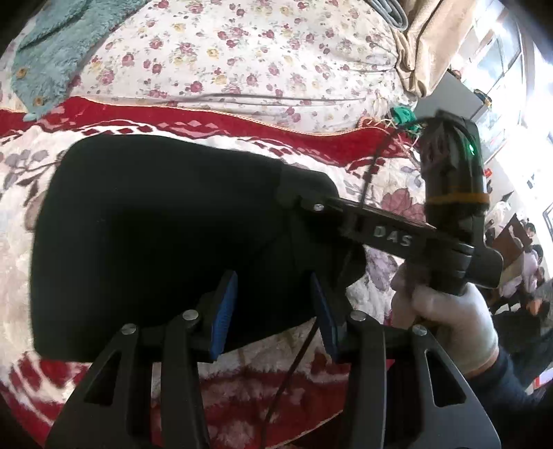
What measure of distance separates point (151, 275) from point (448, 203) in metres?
0.18

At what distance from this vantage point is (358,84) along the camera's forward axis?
1.635 feet

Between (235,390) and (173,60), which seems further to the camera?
(173,60)

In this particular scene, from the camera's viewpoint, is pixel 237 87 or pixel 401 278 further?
pixel 237 87

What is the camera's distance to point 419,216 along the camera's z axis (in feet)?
1.27

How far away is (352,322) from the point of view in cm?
7.3

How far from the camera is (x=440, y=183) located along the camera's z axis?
0.11 meters

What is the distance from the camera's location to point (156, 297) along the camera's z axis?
101mm

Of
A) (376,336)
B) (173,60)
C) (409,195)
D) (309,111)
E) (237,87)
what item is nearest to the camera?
(376,336)

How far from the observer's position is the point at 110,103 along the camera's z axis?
0.26 metres

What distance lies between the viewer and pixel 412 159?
0.46m

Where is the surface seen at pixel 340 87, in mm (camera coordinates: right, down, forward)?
(182, -381, 475)

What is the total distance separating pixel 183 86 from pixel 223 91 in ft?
0.27

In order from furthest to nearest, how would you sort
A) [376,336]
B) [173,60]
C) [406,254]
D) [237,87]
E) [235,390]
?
[237,87] > [173,60] > [235,390] > [406,254] > [376,336]

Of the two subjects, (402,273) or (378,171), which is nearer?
(402,273)

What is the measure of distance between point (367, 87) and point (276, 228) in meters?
0.64

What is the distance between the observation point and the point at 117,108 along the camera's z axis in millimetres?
260

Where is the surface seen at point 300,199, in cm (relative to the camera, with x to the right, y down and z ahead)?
(1.9, -1.9, 15.2)

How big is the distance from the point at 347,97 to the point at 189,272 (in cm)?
59.7

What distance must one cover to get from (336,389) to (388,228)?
0.535 feet

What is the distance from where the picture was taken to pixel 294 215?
151 mm

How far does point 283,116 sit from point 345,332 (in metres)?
0.48

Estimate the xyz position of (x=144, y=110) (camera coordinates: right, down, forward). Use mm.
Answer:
(-229, -205, 284)
